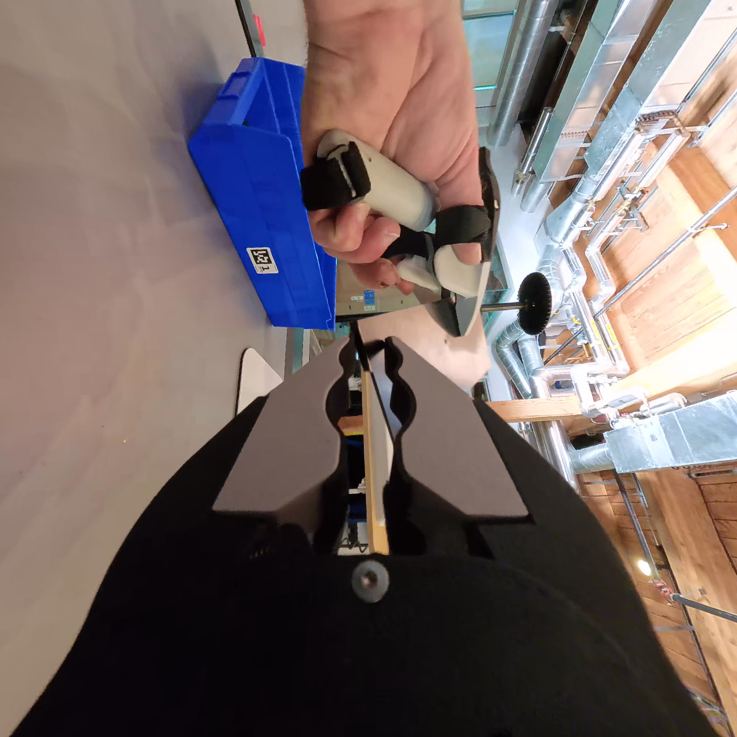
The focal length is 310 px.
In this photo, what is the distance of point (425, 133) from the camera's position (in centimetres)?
16.9

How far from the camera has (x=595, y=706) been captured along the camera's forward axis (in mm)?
38

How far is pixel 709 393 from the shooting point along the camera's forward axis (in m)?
2.209

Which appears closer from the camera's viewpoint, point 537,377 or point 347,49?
point 347,49

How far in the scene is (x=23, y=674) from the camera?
140mm

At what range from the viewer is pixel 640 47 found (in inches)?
104.61

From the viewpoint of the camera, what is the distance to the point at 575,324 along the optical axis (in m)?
3.472

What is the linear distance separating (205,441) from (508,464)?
29.7 centimetres

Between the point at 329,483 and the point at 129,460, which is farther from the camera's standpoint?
the point at 129,460

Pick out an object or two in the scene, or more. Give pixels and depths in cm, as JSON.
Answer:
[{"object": "blue bin", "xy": [256, 192], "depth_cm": 33.0}, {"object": "grey table", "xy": [100, 320], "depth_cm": 19.3}]

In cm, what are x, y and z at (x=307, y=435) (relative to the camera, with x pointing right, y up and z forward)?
(-1.6, -1.8, 8.1)

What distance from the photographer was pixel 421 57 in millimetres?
148

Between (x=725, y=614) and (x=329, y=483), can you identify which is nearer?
(x=329, y=483)

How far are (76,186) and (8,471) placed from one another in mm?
161

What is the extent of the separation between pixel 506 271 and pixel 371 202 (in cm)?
393.6

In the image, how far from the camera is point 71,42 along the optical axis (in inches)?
7.32

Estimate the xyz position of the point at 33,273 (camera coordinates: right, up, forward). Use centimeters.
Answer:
(-16.9, 4.8, 15.6)

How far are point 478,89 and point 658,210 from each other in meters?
3.204
